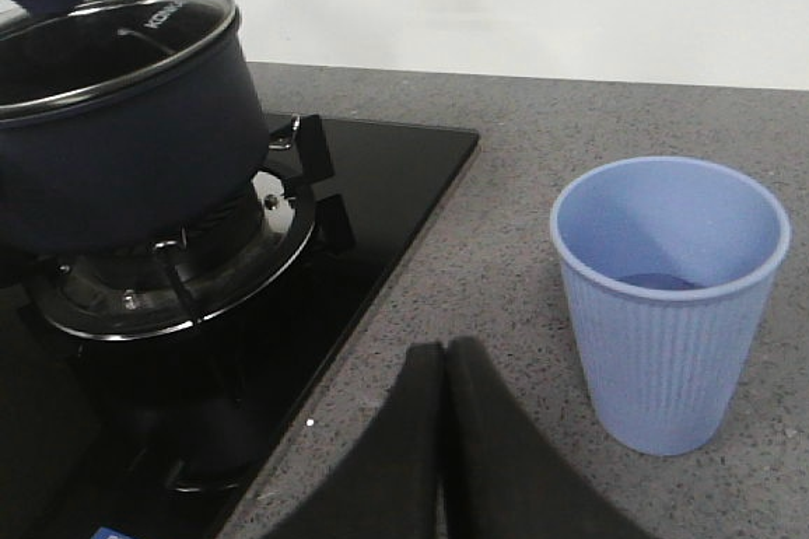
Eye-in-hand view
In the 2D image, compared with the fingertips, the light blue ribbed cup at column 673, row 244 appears higher.
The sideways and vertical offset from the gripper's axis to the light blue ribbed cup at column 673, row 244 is 9.8 cm to the right and 4.9 cm down.
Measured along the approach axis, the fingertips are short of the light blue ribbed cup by 17.3 cm.
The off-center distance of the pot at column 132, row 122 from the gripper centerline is 14.4 cm to the left.
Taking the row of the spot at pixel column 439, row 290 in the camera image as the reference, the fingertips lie below it.
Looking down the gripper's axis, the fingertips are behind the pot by 21.3 cm.
